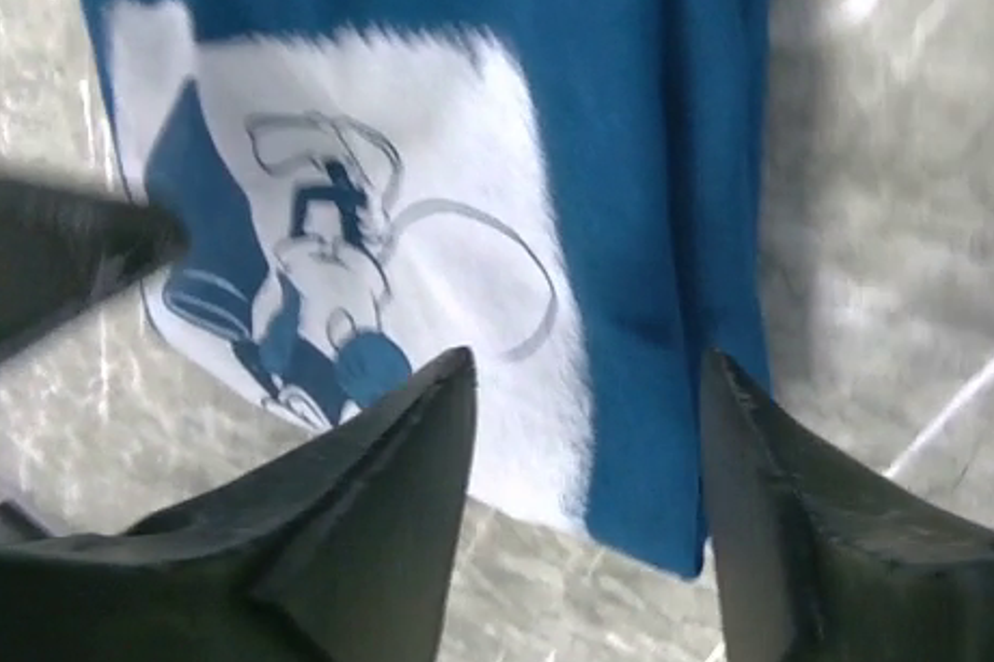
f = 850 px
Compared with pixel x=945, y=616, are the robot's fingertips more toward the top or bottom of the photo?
top
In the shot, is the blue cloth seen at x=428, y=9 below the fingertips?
no
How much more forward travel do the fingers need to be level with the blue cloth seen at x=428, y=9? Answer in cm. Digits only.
6.6
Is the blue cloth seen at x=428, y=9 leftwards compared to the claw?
yes
